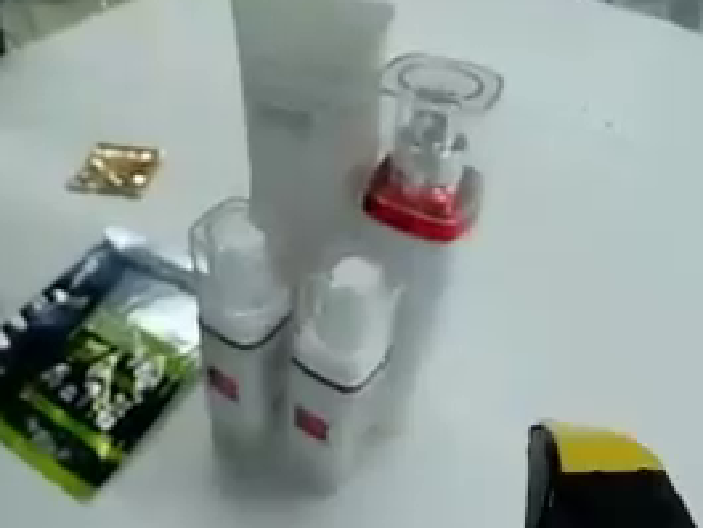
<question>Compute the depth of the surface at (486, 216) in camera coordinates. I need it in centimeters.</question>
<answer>40.3 cm.</answer>
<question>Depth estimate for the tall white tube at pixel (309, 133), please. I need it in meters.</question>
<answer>0.195 m.</answer>
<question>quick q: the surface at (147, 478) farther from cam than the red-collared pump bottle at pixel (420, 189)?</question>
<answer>Yes.</answer>
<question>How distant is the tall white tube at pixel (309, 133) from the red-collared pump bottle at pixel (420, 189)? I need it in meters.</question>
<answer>0.044 m.</answer>
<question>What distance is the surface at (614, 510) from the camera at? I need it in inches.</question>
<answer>3.1 in.</answer>
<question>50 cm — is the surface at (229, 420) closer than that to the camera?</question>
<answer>Yes.</answer>
